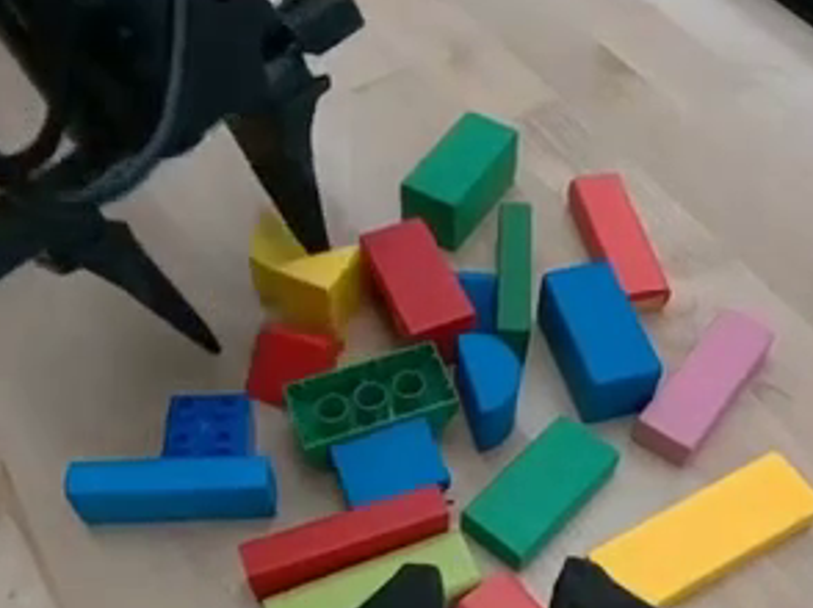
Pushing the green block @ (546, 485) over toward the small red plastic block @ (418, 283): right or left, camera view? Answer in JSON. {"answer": "left"}
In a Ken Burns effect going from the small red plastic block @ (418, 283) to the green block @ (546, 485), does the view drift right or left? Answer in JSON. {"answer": "right"}
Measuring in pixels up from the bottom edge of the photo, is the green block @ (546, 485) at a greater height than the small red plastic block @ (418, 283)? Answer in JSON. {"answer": "no"}
